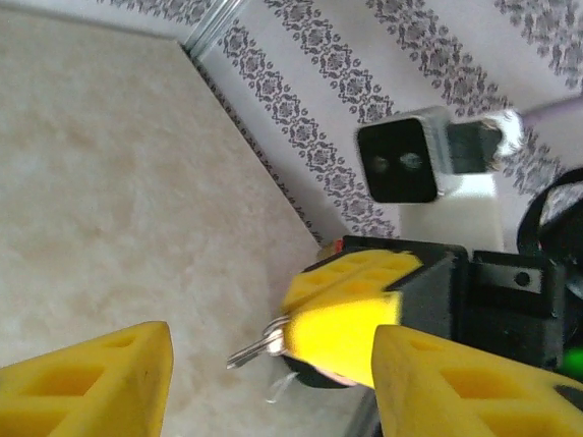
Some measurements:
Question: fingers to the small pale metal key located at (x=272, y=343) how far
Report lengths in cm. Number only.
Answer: 4.9

